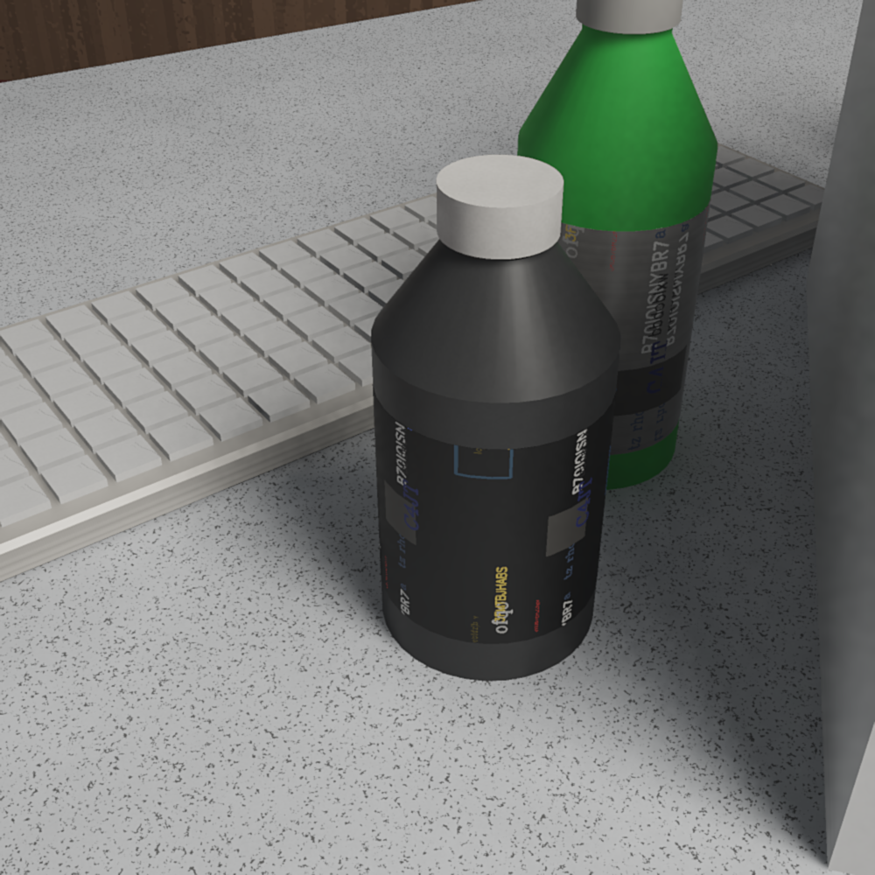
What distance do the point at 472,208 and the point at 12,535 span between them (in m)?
0.19

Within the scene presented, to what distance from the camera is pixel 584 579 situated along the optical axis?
13.05 inches

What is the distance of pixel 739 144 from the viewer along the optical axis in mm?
647

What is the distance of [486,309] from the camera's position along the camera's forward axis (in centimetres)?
28.1

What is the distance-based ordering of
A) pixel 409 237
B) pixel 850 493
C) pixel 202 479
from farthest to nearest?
pixel 409 237 → pixel 202 479 → pixel 850 493

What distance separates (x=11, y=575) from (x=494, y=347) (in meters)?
0.18

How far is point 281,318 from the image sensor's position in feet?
1.55

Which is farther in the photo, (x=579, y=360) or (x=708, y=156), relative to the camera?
(x=708, y=156)

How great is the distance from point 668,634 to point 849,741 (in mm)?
76

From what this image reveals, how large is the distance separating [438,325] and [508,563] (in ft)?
0.22

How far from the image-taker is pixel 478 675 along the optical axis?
0.34 metres

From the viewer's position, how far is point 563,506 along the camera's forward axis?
0.31 m

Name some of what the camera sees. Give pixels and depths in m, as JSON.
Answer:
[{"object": "bottle", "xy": [633, 206], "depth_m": 0.345}]

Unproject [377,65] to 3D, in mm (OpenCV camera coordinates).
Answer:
(-38, -234, 752)

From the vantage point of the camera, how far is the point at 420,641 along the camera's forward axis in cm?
33.8

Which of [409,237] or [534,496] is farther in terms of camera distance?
[409,237]

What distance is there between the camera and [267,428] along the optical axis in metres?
0.41

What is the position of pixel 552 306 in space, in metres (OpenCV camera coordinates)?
(0.027, -0.031, 0.284)
